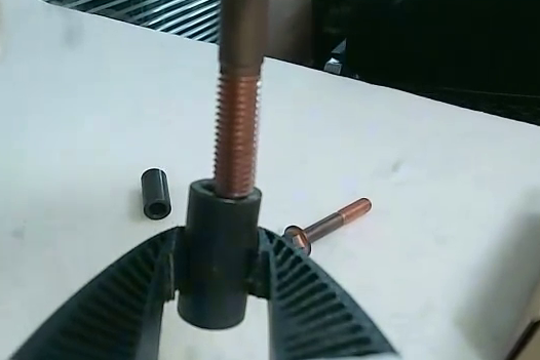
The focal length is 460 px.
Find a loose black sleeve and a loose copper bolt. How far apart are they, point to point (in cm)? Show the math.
Loose black sleeve: pixel (156, 194), depth ≈ 30.8 cm
Loose copper bolt: pixel (332, 223), depth ≈ 29.2 cm
Difference across the image ≈ 11.5 cm
Depth difference = 30.8 - 29.2 = 1.6 cm
Distance = √(difference across the image² + depth difference²) = √(11.5² + 1.6²) = 11.6 cm
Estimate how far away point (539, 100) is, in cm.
66.1
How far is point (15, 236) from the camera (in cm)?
29.6
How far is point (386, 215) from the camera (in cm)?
31.6
